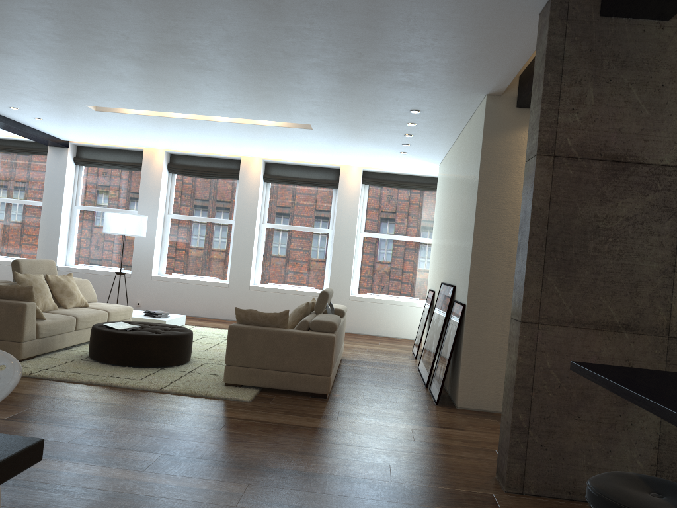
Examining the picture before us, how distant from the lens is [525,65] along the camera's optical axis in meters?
5.56

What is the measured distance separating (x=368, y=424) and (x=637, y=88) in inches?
120

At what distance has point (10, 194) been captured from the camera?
1141cm

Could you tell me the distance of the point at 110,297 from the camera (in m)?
10.9

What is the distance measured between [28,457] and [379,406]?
162 inches

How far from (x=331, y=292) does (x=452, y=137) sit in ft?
8.38

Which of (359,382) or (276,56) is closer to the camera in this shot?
(276,56)

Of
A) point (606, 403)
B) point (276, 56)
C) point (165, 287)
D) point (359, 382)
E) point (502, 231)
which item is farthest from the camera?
point (165, 287)

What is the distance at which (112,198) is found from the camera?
11.3m

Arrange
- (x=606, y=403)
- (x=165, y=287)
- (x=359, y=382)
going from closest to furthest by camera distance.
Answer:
(x=606, y=403)
(x=359, y=382)
(x=165, y=287)

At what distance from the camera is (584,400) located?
3483 mm

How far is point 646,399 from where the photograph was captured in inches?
74.3

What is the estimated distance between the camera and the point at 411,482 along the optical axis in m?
3.52

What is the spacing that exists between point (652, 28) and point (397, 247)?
7560 millimetres

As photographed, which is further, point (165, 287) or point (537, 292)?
point (165, 287)

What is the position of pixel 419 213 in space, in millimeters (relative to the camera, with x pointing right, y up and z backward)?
(1511, 759, -10940)

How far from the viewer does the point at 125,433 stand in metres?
3.90

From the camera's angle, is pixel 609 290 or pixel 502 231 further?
pixel 502 231

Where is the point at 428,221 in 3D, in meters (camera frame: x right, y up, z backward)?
(1.68, 0.60, -10.93)

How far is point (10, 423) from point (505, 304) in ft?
13.6

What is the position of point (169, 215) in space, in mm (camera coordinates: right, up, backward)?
(-3221, 725, -11179)

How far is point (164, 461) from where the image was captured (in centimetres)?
347

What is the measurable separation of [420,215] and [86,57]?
6.70m
